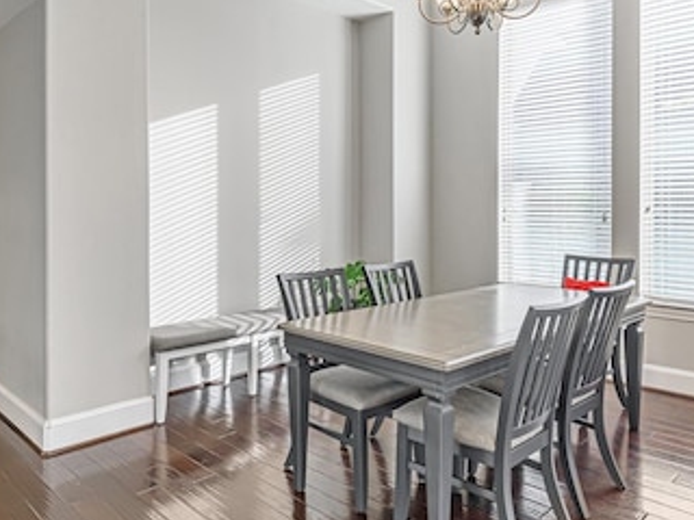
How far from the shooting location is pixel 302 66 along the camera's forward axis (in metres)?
4.87

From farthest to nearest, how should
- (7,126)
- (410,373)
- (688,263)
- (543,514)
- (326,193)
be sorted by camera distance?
(326,193), (688,263), (7,126), (543,514), (410,373)

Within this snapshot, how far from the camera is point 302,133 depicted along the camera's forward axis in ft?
16.2

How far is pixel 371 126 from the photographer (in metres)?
5.29

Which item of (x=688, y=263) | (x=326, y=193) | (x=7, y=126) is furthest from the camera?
(x=326, y=193)

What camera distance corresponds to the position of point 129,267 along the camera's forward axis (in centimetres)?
330

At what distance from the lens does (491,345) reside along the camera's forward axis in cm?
233

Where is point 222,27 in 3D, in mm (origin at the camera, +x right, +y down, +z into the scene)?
(-947, -1753, 4265)

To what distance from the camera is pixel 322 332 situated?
2.49 m

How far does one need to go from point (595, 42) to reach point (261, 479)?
385cm

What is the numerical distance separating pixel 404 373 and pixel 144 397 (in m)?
1.87

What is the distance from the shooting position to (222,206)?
4.42 m

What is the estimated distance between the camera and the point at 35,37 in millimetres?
2963

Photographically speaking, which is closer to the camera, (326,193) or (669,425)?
(669,425)

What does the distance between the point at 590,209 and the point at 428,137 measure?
60.1 inches

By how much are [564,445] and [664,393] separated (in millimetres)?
2111

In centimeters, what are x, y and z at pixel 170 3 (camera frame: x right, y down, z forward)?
(-124, -180, 392)

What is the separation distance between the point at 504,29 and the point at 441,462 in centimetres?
394

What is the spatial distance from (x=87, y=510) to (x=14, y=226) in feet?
5.59

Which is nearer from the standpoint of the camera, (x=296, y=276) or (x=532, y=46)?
(x=296, y=276)

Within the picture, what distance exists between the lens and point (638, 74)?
4.31 meters

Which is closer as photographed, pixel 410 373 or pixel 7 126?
pixel 410 373

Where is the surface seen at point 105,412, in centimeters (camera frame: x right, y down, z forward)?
(-134, 83, 325)
